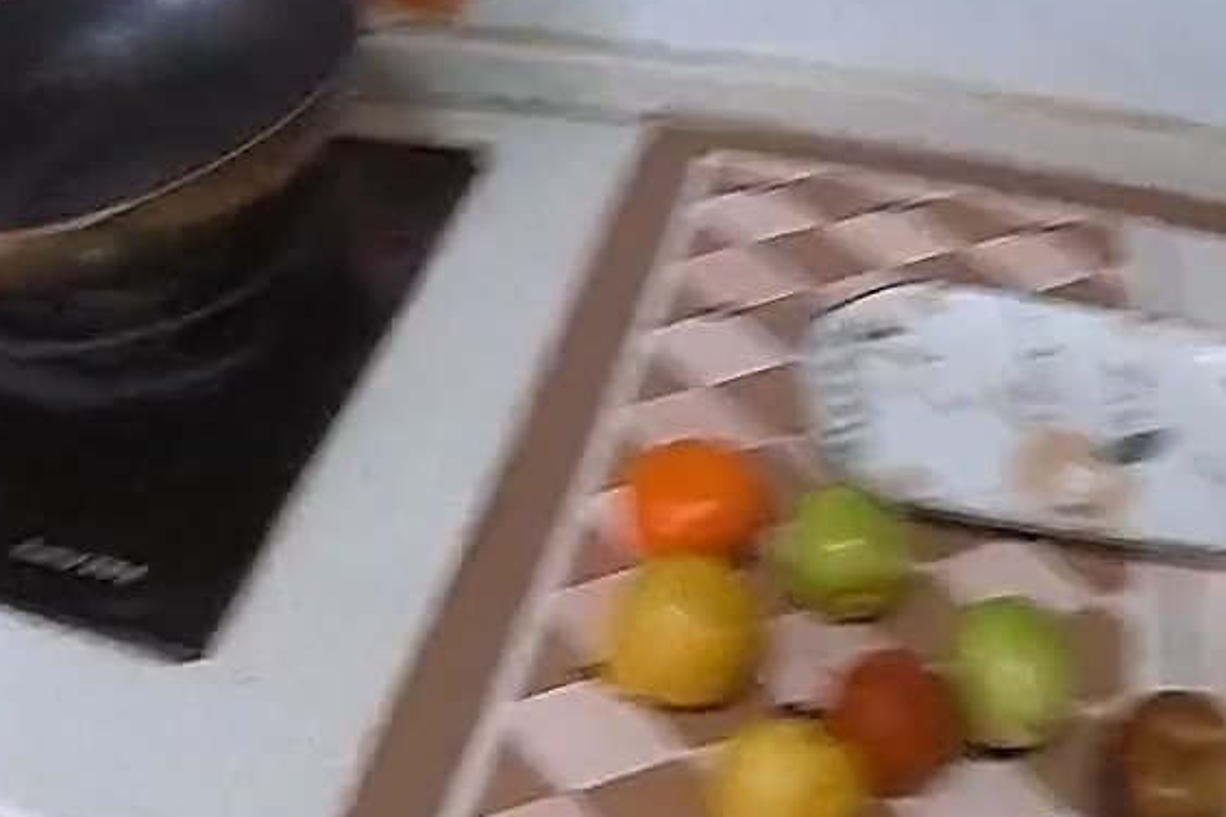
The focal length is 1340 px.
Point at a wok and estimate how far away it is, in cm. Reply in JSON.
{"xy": [94, 123], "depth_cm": 76.7}
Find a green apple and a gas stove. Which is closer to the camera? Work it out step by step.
Green apple: at (843, 556), depth ≈ 52.3 cm
Gas stove: at (129, 526), depth ≈ 63.2 cm
Depths: 52.3 < 63.2
Closer: green apple
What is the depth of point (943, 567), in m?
0.561
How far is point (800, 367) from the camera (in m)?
0.623
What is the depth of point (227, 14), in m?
0.747
